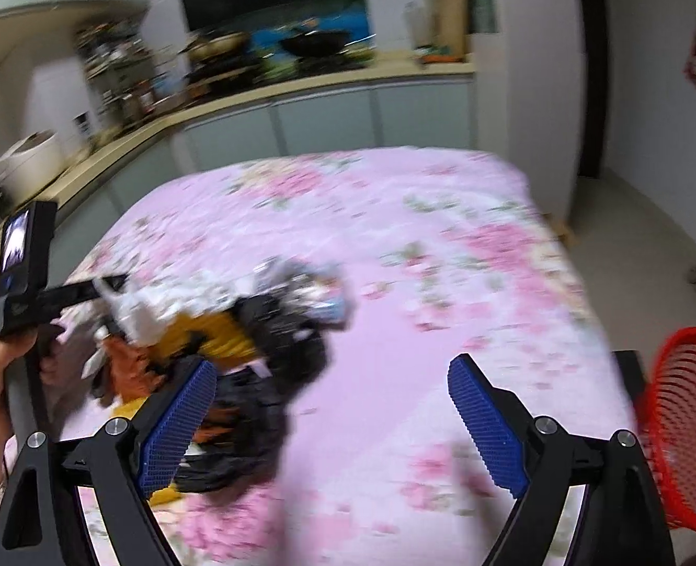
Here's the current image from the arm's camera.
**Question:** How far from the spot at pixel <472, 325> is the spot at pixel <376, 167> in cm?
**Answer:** 30.2cm

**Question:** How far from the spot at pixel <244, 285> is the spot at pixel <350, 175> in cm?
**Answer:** 23.3cm

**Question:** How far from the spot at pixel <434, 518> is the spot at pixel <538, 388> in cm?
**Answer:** 10.2cm

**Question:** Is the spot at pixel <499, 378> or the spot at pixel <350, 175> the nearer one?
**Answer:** The spot at pixel <499, 378>

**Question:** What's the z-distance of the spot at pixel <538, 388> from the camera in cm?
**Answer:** 17.2cm

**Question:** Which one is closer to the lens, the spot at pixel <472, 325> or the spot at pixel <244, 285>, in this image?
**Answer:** The spot at pixel <472, 325>

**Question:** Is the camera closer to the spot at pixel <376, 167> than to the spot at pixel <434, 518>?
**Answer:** Nope

